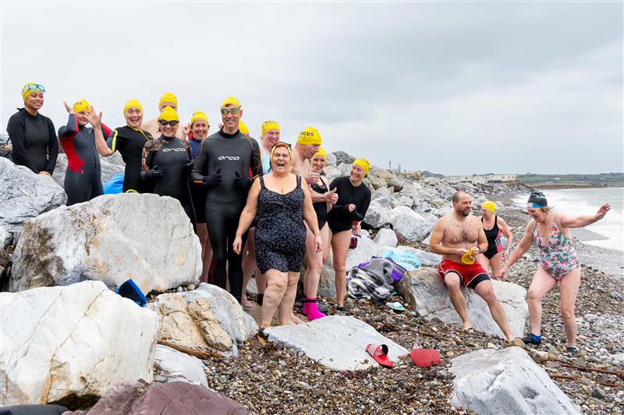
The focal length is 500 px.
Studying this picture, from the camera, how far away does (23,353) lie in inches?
118

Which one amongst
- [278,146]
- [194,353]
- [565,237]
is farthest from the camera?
[565,237]

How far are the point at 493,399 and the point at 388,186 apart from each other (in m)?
19.1

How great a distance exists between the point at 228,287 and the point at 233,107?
2.28 meters

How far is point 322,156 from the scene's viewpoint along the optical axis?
696cm

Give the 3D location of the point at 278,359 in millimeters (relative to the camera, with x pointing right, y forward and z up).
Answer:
(-334, 5023, -1531)

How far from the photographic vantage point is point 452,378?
15.9ft

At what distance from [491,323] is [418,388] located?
288 cm

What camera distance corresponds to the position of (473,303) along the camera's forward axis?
739cm

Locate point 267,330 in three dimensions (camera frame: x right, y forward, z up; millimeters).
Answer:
(-482, 5457, -1348)

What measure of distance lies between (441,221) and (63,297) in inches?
204

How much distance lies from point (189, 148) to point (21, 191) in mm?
2107

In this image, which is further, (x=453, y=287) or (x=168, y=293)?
(x=453, y=287)

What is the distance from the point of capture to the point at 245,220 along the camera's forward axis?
5.61m

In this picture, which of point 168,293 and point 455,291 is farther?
point 455,291

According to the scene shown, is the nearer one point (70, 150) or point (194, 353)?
point (194, 353)

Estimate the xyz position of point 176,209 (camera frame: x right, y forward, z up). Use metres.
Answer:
(-1.51, 5.57, -0.02)

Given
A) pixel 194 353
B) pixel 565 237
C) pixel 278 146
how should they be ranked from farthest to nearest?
pixel 565 237 → pixel 278 146 → pixel 194 353

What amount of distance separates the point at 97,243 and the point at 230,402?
2.32m

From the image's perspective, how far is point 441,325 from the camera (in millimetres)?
7078

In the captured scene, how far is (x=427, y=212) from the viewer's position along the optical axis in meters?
20.5

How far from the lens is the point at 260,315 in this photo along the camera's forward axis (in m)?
6.27

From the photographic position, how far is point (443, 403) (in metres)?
4.44
